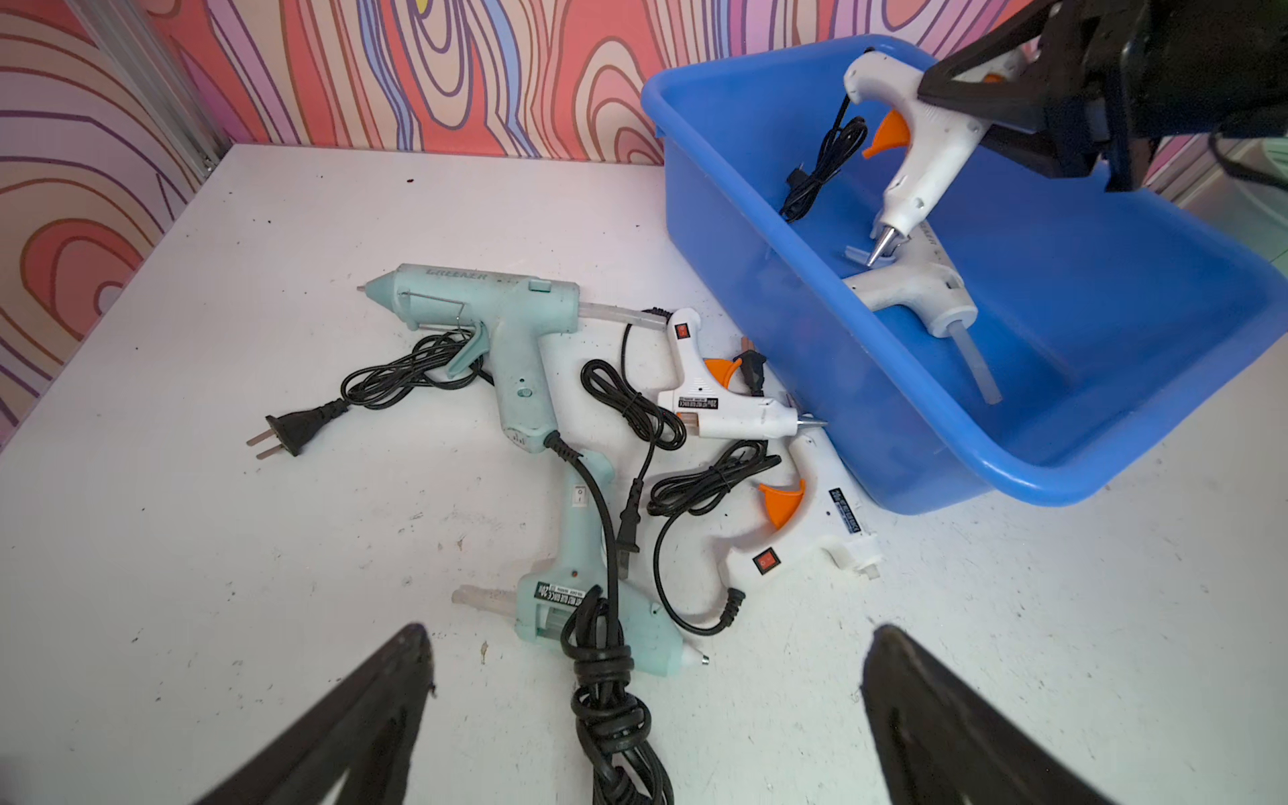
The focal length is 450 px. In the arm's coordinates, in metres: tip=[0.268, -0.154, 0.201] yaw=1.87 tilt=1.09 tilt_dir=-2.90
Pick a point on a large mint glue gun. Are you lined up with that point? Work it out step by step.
Large mint glue gun: at (489, 313)
Going straight down, the gripper lands at: (615, 698)
Error right in the picture ≈ -0.101 m
Error up in the picture ≈ 0.226 m
Picture right, in the arm's axes = (cos(yaw), sin(yaw)) = (cos(1.87), sin(1.87)) = (-0.295, 0.956)
Picture up, in the arm's axes = (-sin(yaw), cos(yaw)) = (-0.956, -0.295)
Move = error right * picture right + error up * picture up = -0.101 * (-0.295, 0.956) + 0.226 * (-0.956, -0.295) = (-0.186, -0.163) m
Goal = tip + move = (0.268, -0.154) + (-0.186, -0.163) = (0.082, -0.317) m
Length of the move = sqrt((-0.186)^2 + (-0.163)^2) = 0.247 m
Lined up (within 0.02 m)? 0.247 >= 0.02, so no
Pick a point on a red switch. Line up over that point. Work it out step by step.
Red switch: at (767, 561)
Going straight down, the gripper lands at: (615, 698)
Error right in the picture ≈ 0.091 m
Error up in the picture ≈ 0.066 m
Picture right, in the arm's axes = (cos(yaw), sin(yaw)) = (cos(1.87), sin(1.87)) = (-0.295, 0.956)
Picture up, in the arm's axes = (-sin(yaw), cos(yaw)) = (-0.956, -0.295)
Move = error right * picture right + error up * picture up = 0.091 * (-0.295, 0.956) + 0.066 * (-0.956, -0.295) = (-0.090, 0.068) m
Goal = tip + move = (0.268, -0.154) + (-0.090, 0.068) = (0.178, -0.086) m
Length of the move = sqrt((-0.090)^2 + 0.068^2) = 0.113 m
Lined up already (within 0.02 m)? 0.113 >= 0.02, so no
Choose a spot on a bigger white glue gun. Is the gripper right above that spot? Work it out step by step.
Bigger white glue gun: at (905, 292)
Going straight down, the gripper lands at: (615, 698)
Error right in the picture ≈ 0.245 m
Error up in the picture ≈ 0.281 m
Picture right, in the arm's axes = (cos(yaw), sin(yaw)) = (cos(1.87), sin(1.87)) = (-0.295, 0.956)
Picture up, in the arm's axes = (-sin(yaw), cos(yaw)) = (-0.956, -0.295)
Move = error right * picture right + error up * picture up = 0.245 * (-0.295, 0.956) + 0.281 * (-0.956, -0.295) = (-0.341, 0.151) m
Goal = tip + move = (0.268, -0.154) + (-0.341, 0.151) = (-0.073, -0.003) m
Length of the move = sqrt((-0.341)^2 + 0.151^2) = 0.373 m
Lined up (within 0.02 m)? 0.373 >= 0.02, so no
